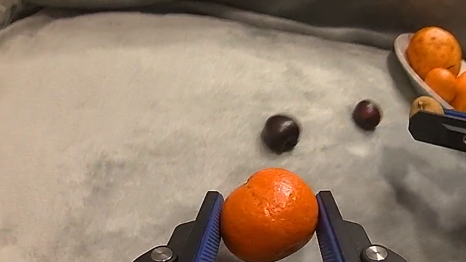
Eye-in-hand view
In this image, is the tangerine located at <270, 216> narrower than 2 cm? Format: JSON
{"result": false}
